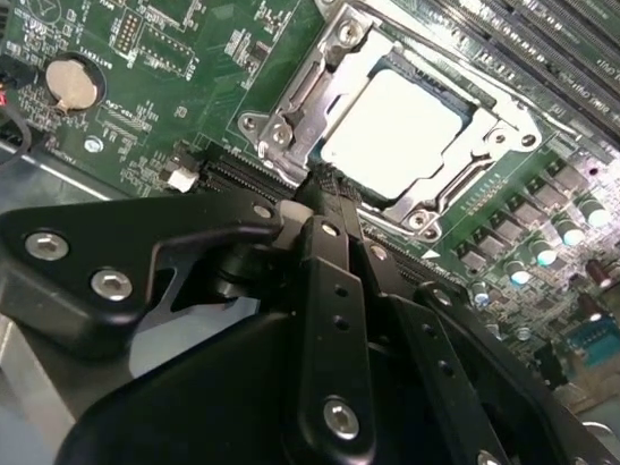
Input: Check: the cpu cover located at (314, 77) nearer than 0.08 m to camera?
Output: no
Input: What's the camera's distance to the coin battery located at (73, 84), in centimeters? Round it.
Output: 17 cm
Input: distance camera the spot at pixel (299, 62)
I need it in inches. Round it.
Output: 6 in
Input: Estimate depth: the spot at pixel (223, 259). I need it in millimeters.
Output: 105 mm
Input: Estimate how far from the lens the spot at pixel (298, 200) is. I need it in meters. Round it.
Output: 0.16 m
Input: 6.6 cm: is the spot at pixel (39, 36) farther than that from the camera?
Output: yes
